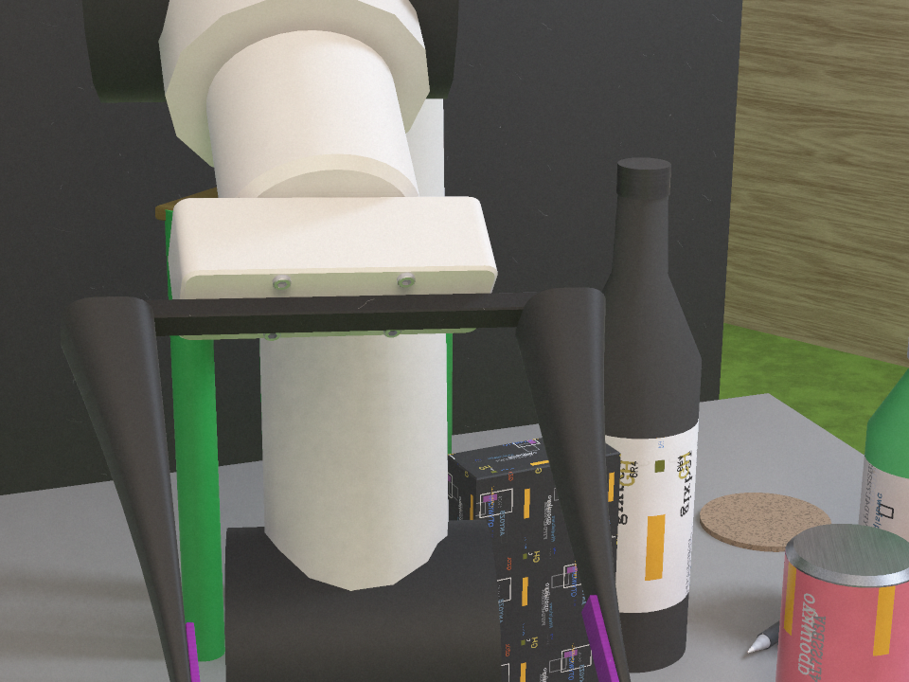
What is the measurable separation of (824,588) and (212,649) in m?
0.367

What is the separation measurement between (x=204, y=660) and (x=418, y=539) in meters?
0.371

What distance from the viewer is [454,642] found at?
72.4 cm

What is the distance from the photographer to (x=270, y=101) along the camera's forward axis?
1.619 feet

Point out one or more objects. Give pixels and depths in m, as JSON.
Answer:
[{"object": "coaster", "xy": [759, 520], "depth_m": 1.254}]

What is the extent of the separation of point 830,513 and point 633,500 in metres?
0.308

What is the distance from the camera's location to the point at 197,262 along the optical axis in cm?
46.5

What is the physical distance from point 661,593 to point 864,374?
10.616 ft

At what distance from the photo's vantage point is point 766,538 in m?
1.226

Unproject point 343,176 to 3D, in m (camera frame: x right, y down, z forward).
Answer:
(-0.030, -0.045, 0.483)

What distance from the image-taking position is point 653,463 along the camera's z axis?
1.013 m

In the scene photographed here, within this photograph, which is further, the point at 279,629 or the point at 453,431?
the point at 453,431

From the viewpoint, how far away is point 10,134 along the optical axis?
132.1 cm

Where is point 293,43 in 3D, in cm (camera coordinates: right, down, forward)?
(-4.6, -8.5, 50.4)

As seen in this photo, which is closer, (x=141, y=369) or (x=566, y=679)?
(x=141, y=369)

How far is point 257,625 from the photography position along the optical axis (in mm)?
720

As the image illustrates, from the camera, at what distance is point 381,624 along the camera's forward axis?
72.4 cm

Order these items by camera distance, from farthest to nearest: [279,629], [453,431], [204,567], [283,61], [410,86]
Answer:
[453,431] → [204,567] → [279,629] → [410,86] → [283,61]
